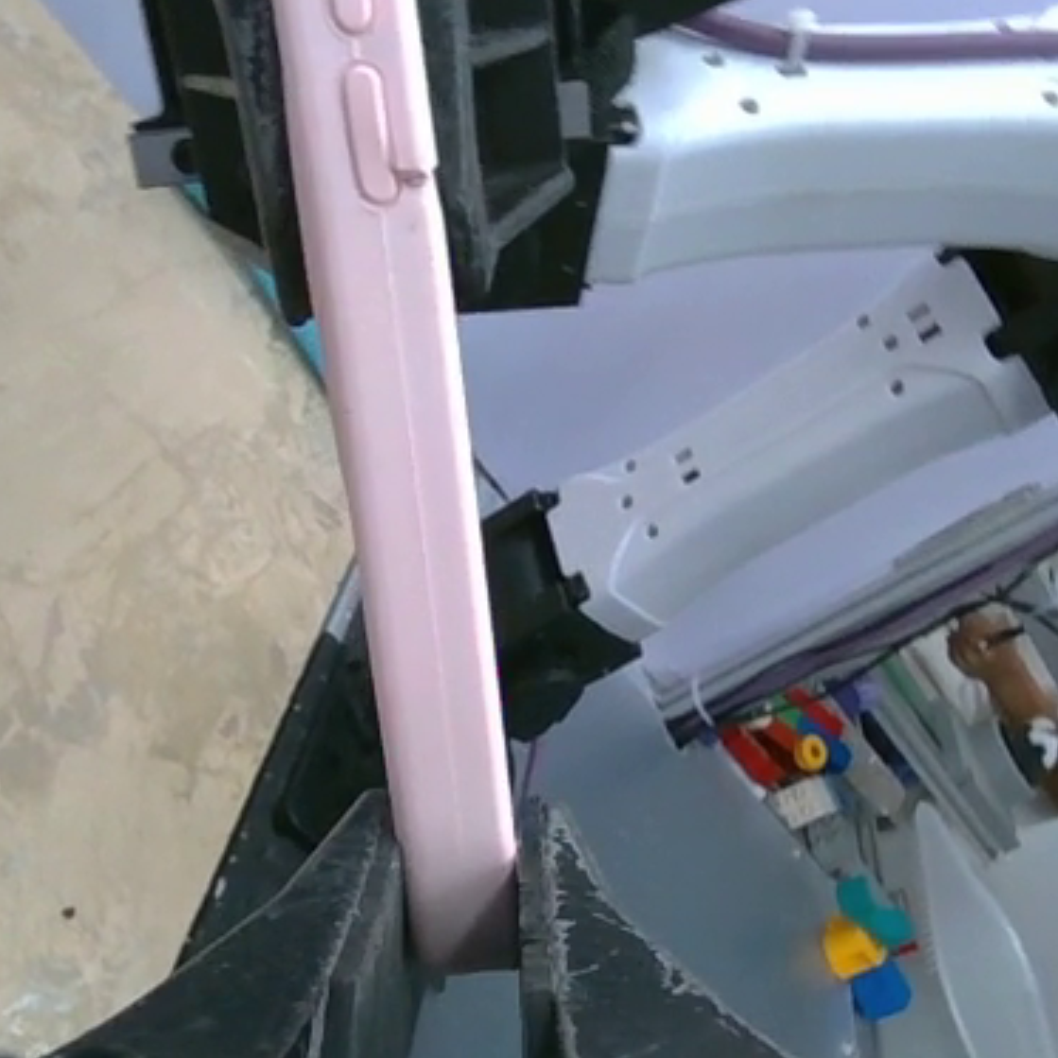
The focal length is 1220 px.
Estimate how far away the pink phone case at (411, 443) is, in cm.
11.7
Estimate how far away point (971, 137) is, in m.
0.36
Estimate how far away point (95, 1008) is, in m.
0.41
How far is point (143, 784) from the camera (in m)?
0.47
